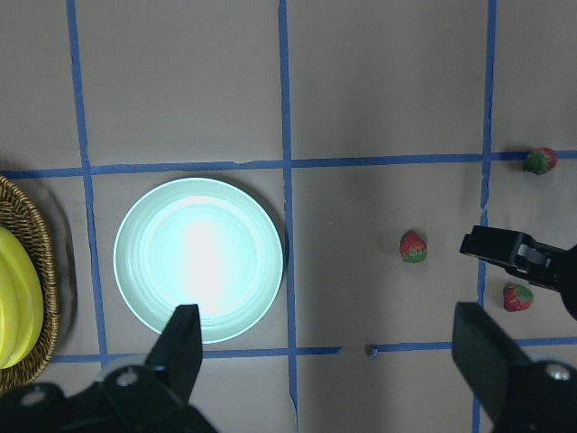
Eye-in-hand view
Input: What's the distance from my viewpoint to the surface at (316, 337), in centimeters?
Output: 53.0
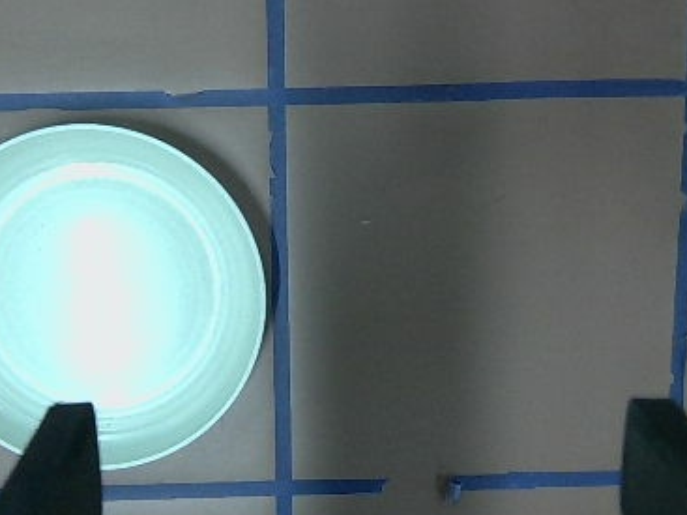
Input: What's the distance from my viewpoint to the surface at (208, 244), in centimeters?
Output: 49.3
